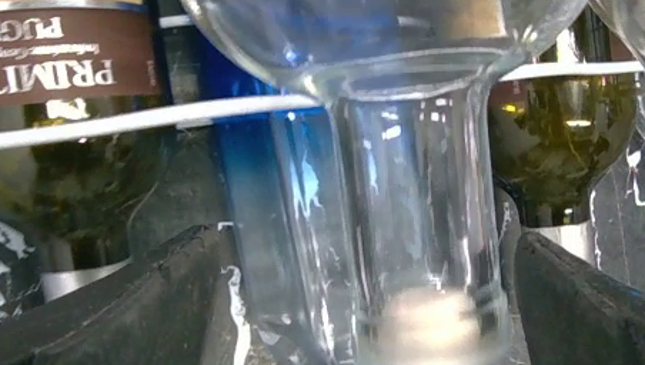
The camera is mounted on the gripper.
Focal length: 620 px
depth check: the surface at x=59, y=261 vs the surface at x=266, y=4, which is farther The surface at x=59, y=261.
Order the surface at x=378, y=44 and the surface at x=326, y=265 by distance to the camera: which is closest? The surface at x=378, y=44.
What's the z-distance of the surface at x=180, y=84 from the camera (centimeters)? 26.2 centimetres.
